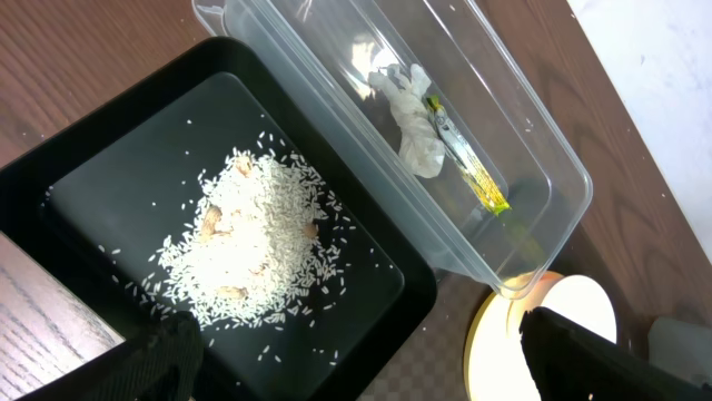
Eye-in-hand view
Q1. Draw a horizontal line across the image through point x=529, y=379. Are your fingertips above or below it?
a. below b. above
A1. b.

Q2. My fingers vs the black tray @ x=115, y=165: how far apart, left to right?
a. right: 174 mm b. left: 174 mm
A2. b.

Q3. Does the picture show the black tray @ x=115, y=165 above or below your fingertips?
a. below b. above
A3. b.

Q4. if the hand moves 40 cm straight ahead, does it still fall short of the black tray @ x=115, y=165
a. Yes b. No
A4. b.

